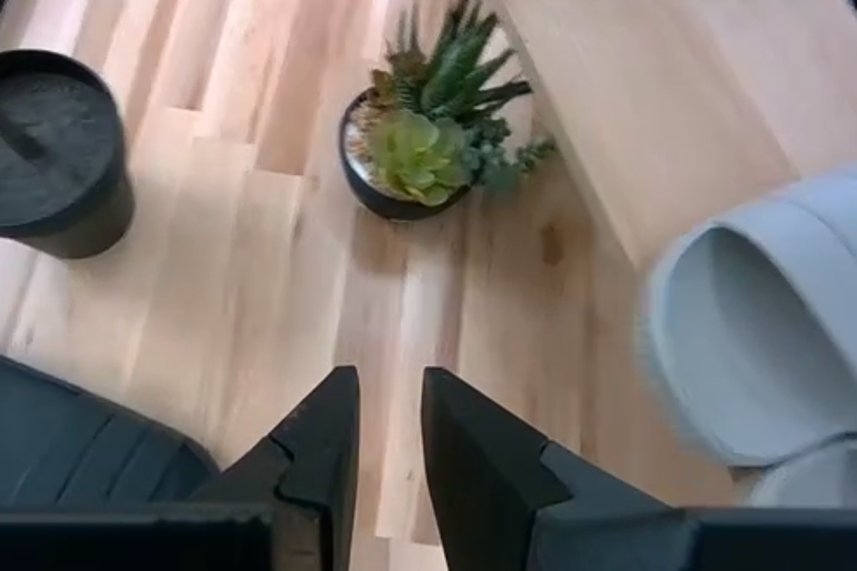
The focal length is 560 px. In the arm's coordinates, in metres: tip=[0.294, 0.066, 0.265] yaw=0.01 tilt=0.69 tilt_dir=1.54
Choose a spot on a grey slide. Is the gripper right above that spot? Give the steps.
Grey slide: at (771, 313)
Going straight down, the gripper lands at: (352, 468)
Gap right in the image ≈ 0.168 m
Gap up in the image ≈ 0.052 m
Image right, in the arm's axes = (cos(yaw), sin(yaw)) = (cos(0.01), sin(0.01)) = (1.000, 0.010)
Image up, in the arm's axes = (-sin(yaw), cos(yaw)) = (-0.010, 1.000)
Move = gap right * image right + gap up * image up = 0.168 * (1.000, 0.010) + 0.052 * (-0.010, 1.000) = (0.167, 0.054) m
Target = tip + move = (0.294, 0.066) + (0.167, 0.054) = (0.461, 0.120) m
Distance to move = sqrt(0.167^2 + 0.054^2) = 0.176 m
Lined up (within 0.02 m)? 0.176 >= 0.02, so no
